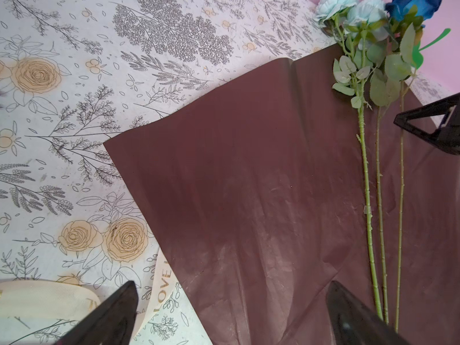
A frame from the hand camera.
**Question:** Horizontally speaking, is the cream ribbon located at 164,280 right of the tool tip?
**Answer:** No.

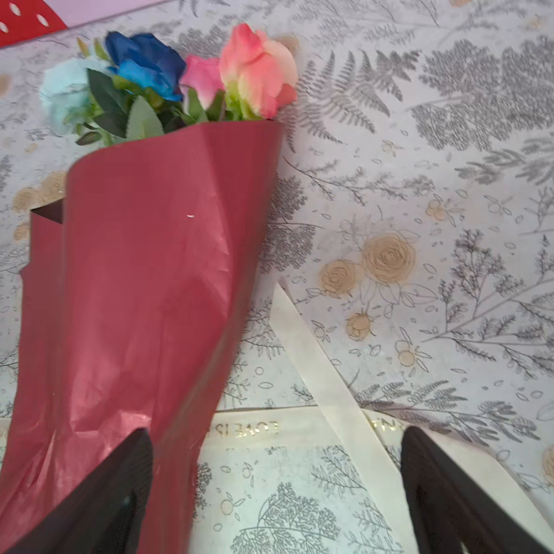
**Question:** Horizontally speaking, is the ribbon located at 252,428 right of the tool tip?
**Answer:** No.

